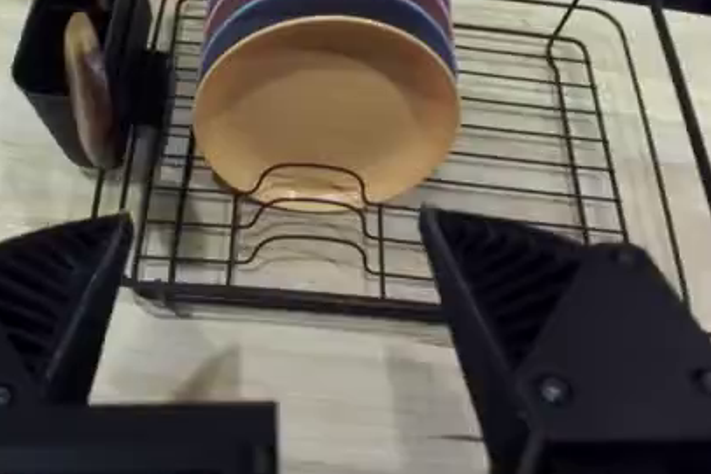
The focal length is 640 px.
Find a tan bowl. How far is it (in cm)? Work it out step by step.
Position in the image: (331, 93)
Edges: (195, 134), (456, 91)
Apparent span = √((456 - 195)² + (134 - 91)²) = 265 px
True span ≈ 17.4 cm
Distance = focal length × true span / apparent span = 640 × 17.4 / 265 = 42.0 cm
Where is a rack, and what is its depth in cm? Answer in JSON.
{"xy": [552, 165], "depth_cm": 54.1}
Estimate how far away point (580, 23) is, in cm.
62.3
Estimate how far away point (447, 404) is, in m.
0.440
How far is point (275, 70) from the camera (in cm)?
41.6
